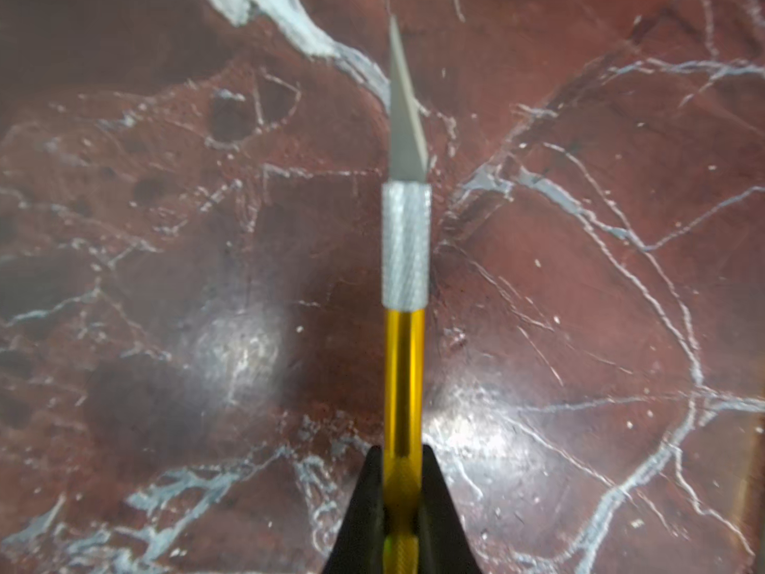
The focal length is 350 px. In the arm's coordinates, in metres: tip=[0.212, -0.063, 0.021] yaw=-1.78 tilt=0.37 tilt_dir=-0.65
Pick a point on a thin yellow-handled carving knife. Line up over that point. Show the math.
Thin yellow-handled carving knife: at (401, 510)
Where the gripper would land: (397, 458)
Gap right in the picture ≈ -0.002 m
Gap up in the picture ≈ 0.005 m (measured parallel to the ground, though from here the point appears below the landing spot)
Picture right, in the arm's axes = (cos(yaw), sin(yaw)) = (cos(-1.78), sin(-1.78)) = (-0.208, -0.978)
Picture up, in the arm's axes = (-sin(yaw), cos(yaw)) = (0.978, -0.208)
Move = gap right × picture right + gap up × picture up = -0.002 × (-0.208, -0.978) + 0.005 × (0.978, -0.208) = (0.005, 0.001) m
Goal = tip + move = (0.212, -0.063) + (0.005, 0.001) = (0.217, -0.062) m
Distance to move = √(0.005² + 0.001²) = 0.005 m
Lined up already (within 0.02 m)? 0.005 < 0.02, so yes
